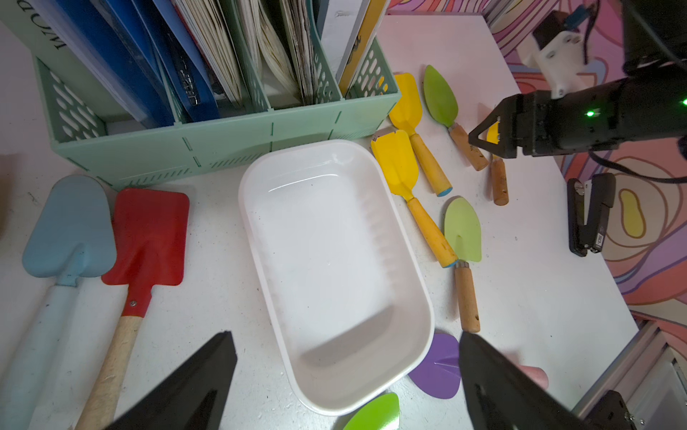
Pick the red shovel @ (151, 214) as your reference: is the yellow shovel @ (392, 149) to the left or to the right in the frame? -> right
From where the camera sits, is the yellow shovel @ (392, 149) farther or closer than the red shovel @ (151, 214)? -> farther
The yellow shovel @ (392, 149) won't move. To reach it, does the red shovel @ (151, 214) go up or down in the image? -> up
